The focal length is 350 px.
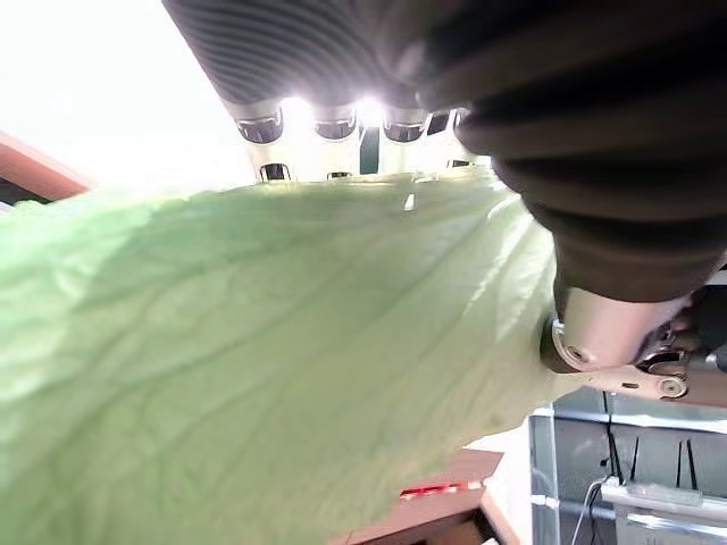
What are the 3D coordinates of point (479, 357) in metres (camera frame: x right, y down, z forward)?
(0.035, 0.021, 0.114)

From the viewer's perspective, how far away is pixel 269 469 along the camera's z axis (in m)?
0.093

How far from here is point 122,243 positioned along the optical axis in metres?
0.092

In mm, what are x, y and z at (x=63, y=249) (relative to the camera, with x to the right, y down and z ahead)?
(-75, -11, 87)

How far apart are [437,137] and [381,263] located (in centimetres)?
5.3

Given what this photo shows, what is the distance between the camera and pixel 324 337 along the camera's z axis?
3.95 inches

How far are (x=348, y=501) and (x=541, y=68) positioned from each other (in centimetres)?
11.0

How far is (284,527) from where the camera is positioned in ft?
0.317

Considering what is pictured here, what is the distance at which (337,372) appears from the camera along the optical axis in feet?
0.328

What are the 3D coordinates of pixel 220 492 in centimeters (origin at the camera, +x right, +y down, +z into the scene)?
(-3.7, 5.0, 8.9)

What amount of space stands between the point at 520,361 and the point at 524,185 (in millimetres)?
71

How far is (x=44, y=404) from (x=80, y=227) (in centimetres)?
4.3

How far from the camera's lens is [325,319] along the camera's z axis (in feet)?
0.332

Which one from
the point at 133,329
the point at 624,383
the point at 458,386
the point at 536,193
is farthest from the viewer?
the point at 624,383

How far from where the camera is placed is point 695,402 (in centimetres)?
14.8

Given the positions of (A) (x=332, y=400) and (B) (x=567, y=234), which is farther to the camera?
(A) (x=332, y=400)

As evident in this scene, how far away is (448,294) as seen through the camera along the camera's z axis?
114mm

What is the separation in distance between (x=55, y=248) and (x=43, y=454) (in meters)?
0.047

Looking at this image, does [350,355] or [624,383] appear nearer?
[350,355]

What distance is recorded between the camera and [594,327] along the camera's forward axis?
0.087m

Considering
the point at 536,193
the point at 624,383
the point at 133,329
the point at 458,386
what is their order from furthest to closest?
the point at 624,383, the point at 458,386, the point at 133,329, the point at 536,193

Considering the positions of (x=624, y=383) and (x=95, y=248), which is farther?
(x=624, y=383)

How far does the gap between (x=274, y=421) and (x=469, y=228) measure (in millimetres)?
86
